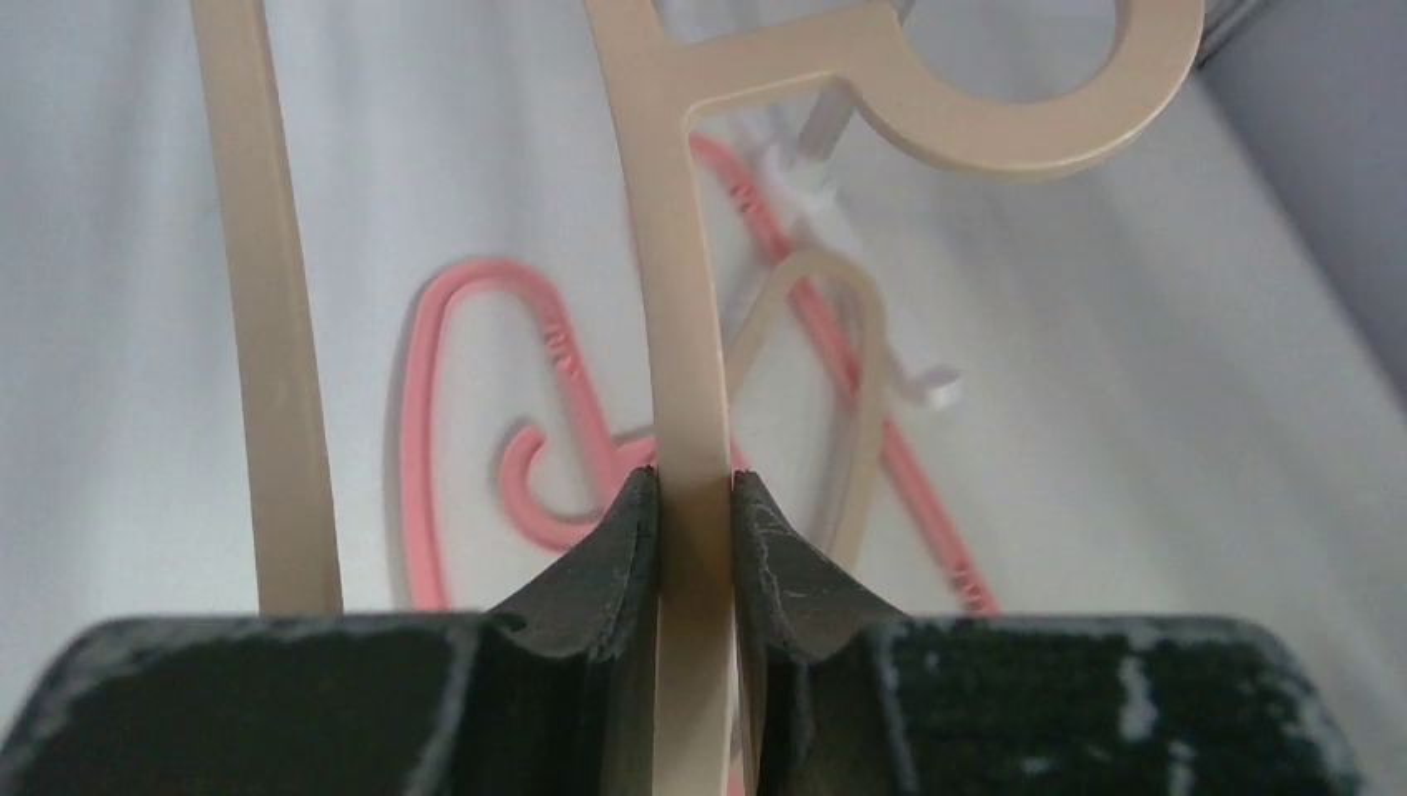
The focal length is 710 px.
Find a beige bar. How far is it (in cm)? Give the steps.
Location: (286, 446)
Opposite edges: (232, 310), (306, 301)
Apparent size = √((306 − 232)² + (310 − 301)²) = 75 px
Physical size ≈ 1.6 cm
Depth = focal length × physical size ÷ apparent size = 710 × 1.6 ÷ 75 = 15.1 cm
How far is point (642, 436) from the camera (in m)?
0.40
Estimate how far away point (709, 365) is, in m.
0.15
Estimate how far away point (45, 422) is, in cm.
33.2
